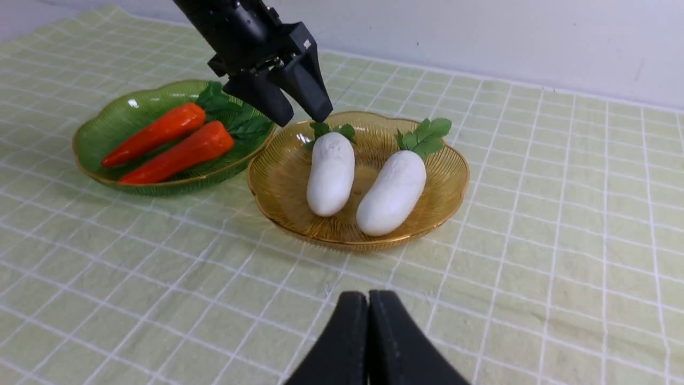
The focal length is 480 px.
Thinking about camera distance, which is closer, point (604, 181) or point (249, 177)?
point (249, 177)

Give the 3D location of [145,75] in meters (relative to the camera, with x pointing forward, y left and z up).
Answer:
(0.825, 0.350, 0.214)

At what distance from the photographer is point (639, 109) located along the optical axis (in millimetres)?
729

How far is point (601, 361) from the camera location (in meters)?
0.407

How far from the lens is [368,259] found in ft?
1.624

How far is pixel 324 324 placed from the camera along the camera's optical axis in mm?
436

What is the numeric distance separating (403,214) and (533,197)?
0.177 metres

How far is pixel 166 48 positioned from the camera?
90.4 centimetres

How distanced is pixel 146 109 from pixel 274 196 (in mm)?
271

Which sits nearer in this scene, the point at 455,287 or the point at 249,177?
the point at 455,287

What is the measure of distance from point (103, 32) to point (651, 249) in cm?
100.4

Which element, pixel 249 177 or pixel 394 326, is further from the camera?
pixel 249 177

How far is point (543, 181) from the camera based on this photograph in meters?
0.596

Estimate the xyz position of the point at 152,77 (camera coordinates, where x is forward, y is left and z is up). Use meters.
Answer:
(0.818, 0.336, 0.208)

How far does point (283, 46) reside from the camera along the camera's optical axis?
0.409 metres

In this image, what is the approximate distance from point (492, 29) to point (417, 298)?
510mm

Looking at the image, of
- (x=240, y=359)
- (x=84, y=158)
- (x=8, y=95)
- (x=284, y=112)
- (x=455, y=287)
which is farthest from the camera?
(x=8, y=95)

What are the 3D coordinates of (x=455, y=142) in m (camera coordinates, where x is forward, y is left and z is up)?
(0.663, -0.140, 0.080)

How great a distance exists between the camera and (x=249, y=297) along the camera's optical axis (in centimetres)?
46.1

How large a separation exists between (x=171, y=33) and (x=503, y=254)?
792mm

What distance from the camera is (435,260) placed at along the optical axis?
496 millimetres

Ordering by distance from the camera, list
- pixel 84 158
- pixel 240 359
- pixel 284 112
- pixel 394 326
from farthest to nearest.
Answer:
pixel 84 158, pixel 284 112, pixel 240 359, pixel 394 326

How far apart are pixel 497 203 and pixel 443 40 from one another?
1.222 feet
